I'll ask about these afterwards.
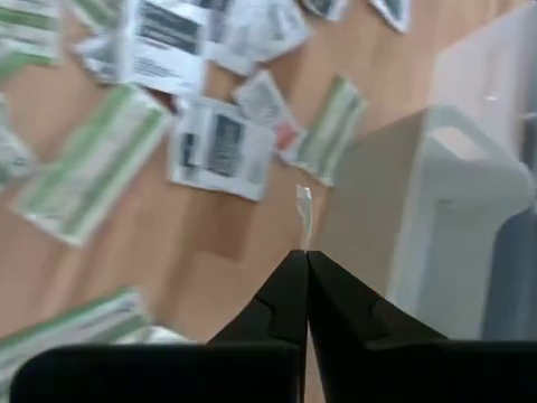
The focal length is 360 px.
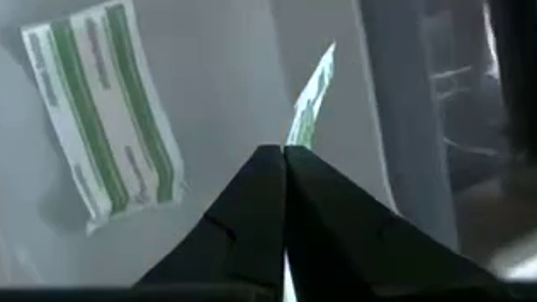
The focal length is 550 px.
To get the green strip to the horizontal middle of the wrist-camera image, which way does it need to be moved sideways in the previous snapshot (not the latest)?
right
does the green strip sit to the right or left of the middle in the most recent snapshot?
left
